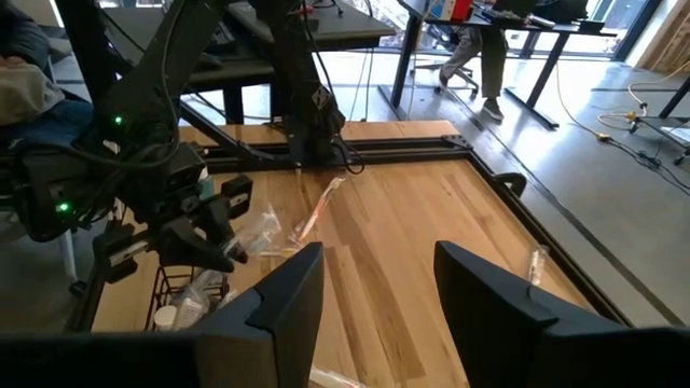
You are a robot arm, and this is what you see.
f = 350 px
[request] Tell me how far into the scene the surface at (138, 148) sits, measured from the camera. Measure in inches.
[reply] Roughly 14.5 inches
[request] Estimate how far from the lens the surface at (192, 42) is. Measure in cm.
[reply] Roughly 38.4 centimetres
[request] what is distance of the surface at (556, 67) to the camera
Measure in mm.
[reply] Roughly 3967 millimetres
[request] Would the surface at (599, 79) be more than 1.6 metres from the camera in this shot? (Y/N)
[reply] Y
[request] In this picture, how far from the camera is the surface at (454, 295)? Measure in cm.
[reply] Roughly 9.0 centimetres
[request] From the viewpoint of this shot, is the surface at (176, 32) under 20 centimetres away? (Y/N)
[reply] N
